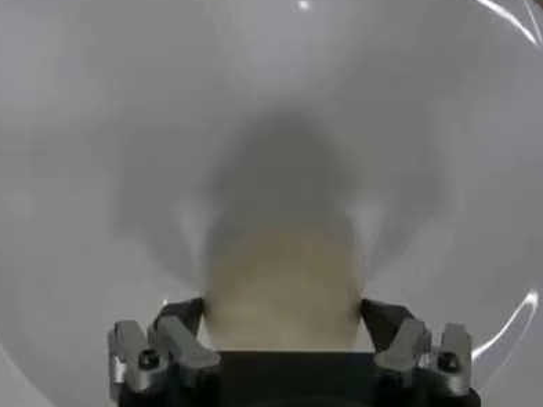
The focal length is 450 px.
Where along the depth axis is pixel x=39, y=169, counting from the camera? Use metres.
It's roughly 0.227 metres from the lens.
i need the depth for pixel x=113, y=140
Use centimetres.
Around 23.4 centimetres.
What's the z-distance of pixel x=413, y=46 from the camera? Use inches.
Looks like 9.7 inches.
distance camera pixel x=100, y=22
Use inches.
Approximately 8.9 inches.
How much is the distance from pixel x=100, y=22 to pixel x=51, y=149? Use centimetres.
My estimate is 6.9 centimetres.
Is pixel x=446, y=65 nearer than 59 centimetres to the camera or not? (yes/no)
Yes
